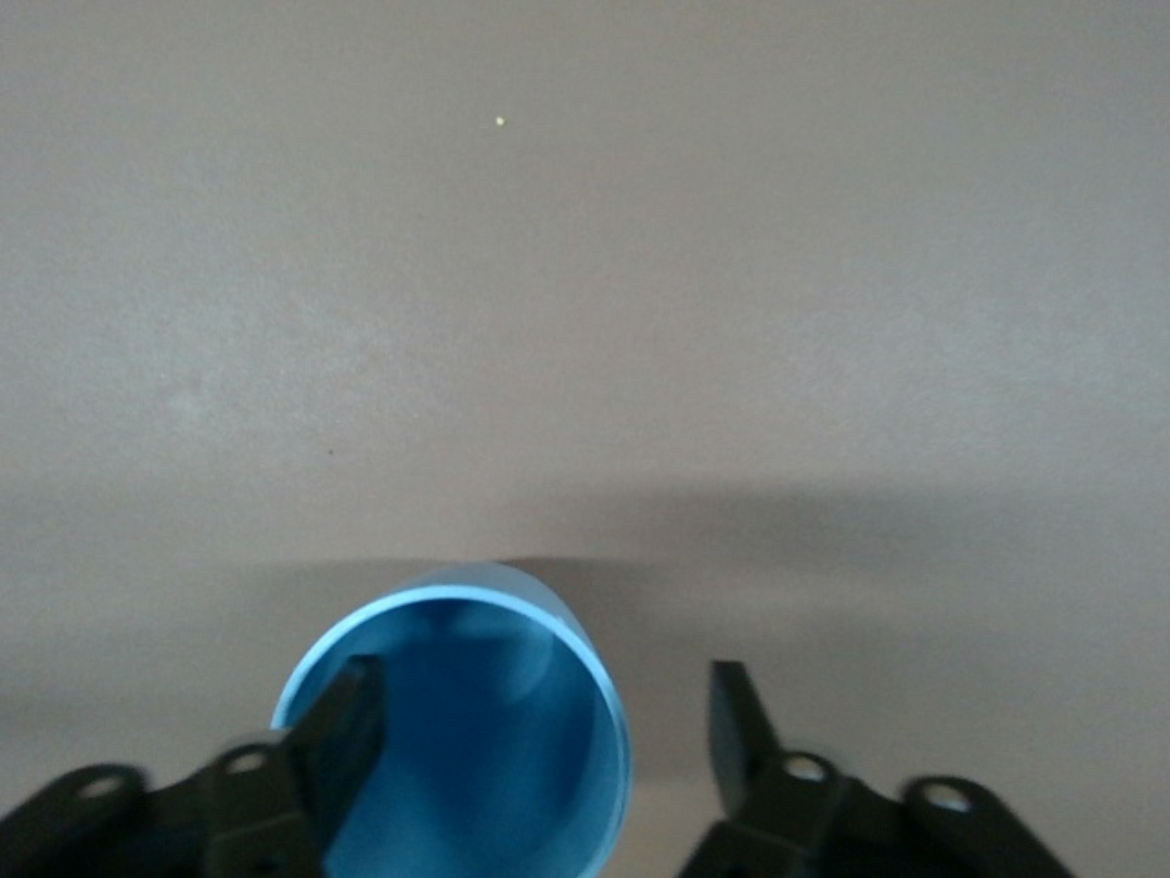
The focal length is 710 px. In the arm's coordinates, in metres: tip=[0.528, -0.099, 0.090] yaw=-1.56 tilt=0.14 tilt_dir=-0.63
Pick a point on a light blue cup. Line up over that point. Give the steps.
Light blue cup: pixel (501, 778)
Spot straight below the gripper: (541, 626)
Offset right in the picture ≈ -0.013 m
Offset up in the picture ≈ -0.040 m
Picture right, in the arm's axes = (cos(yaw), sin(yaw)) = (cos(-1.56), sin(-1.56)) = (0.011, -1.000)
Picture up, in the arm's axes = (-sin(yaw), cos(yaw)) = (1.000, 0.011)
Move = offset right * picture right + offset up * picture up = -0.013 * (0.011, -1.000) + (-0.040) * (1.000, 0.011) = (-0.040, 0.013) m
Target = tip + move = (0.528, -0.099) + (-0.040, 0.013) = (0.488, -0.086) m
Distance to move = sqrt((-0.040)^2 + 0.013^2) = 0.042 m
Lined up before the move (within 0.02 m)? 0.042 >= 0.02, so no
